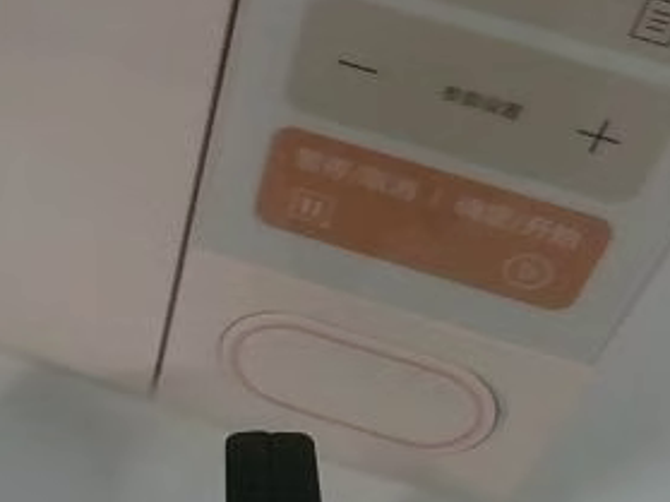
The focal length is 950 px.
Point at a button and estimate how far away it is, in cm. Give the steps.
Location: (366, 383)
Edges: (223, 341), (492, 428)
Size in pixels = sqrt((492 - 223)**2 + (428 - 341)**2) = 283 px
Real size ~ 5.7 cm
Depth = focal length * real size / size in pixels = 950 * 5.7 / 283 = 19.1 cm
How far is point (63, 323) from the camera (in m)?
0.20
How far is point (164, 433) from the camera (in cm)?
22.2
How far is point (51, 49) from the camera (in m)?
0.16
